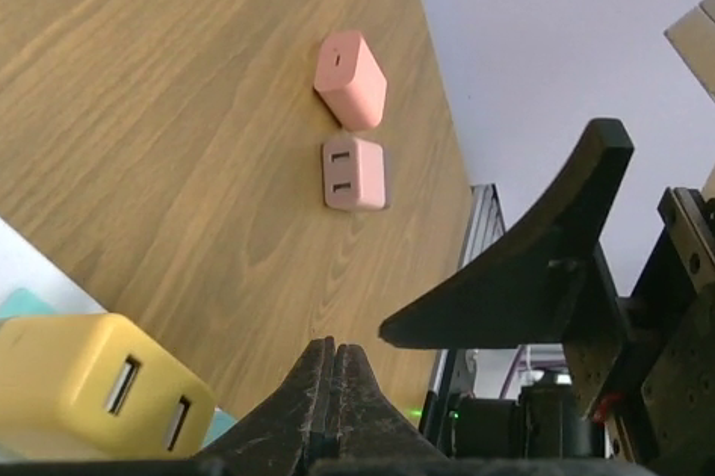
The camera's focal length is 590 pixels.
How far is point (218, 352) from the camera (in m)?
0.26
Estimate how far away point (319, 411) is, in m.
0.10
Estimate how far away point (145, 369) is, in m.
0.12
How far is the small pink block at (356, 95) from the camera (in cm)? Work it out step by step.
Real size ≈ 5.9 cm
Opposite edges: (326, 40), (374, 127)
Size in the image = √((374 − 326)² + (127 − 40)²) = 99 px
Distance from the camera = focal length × real size / size in the image = 590 × 5.9 / 99 = 35.2 cm
